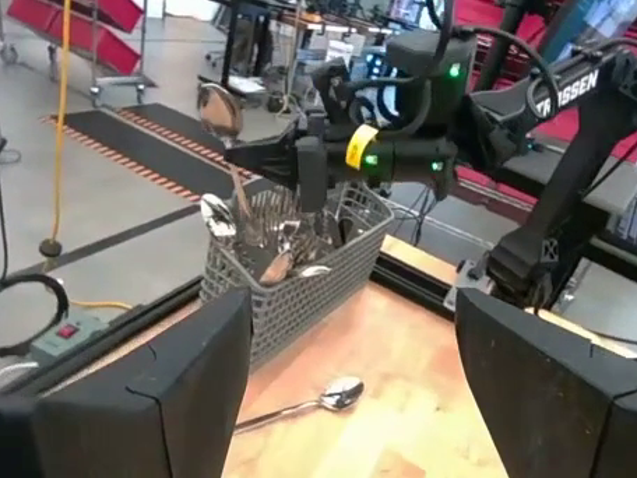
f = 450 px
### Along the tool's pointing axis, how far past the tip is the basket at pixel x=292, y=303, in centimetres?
37.3

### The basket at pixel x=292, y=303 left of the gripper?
Yes

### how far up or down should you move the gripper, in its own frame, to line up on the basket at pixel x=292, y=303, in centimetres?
down: 20.2

